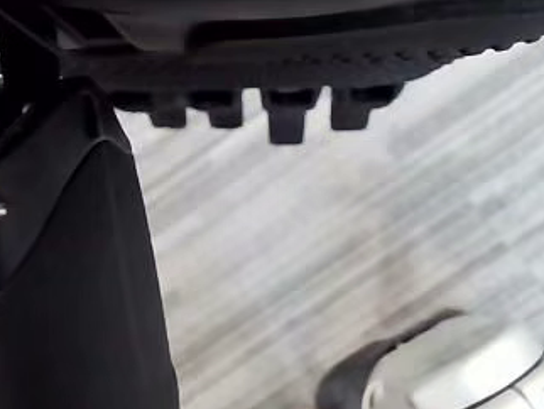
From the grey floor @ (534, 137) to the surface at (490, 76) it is 8.2 cm.
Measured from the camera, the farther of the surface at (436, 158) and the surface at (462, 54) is the surface at (436, 158).
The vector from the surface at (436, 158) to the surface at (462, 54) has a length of 55.3 cm.
